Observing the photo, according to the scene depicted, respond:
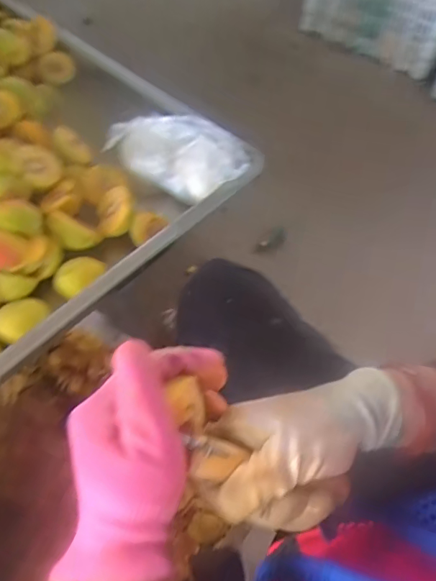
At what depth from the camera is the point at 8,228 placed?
529mm

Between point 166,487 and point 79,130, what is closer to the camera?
point 166,487

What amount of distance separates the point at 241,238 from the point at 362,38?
94.4 centimetres

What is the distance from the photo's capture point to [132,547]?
9.62 inches

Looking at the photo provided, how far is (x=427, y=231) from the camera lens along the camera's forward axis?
1.701 m

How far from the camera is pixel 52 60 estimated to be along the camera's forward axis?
779mm

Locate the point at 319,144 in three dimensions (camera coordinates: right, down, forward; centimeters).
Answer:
(34.9, -50.1, 159.3)

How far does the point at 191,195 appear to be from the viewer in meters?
0.631

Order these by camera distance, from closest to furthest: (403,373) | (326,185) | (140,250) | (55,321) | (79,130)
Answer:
(403,373), (55,321), (140,250), (79,130), (326,185)

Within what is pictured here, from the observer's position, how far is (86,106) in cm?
81.5

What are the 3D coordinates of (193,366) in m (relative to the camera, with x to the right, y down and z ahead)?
(-0.015, 0.047, 0.285)

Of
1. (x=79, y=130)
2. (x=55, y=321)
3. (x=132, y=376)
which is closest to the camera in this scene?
(x=132, y=376)

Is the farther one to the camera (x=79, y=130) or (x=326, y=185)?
(x=326, y=185)

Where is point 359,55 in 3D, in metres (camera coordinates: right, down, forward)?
(0.472, -0.787, 1.554)

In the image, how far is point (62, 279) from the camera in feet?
1.819

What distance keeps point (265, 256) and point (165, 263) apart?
0.888ft

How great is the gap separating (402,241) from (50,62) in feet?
4.502

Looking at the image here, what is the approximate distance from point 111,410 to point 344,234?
1.588m

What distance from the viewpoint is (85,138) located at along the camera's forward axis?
32.69 inches

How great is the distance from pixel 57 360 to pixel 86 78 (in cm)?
47.1

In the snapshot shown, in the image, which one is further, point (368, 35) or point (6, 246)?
point (368, 35)

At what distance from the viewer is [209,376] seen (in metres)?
0.300

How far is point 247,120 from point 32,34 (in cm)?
90.5
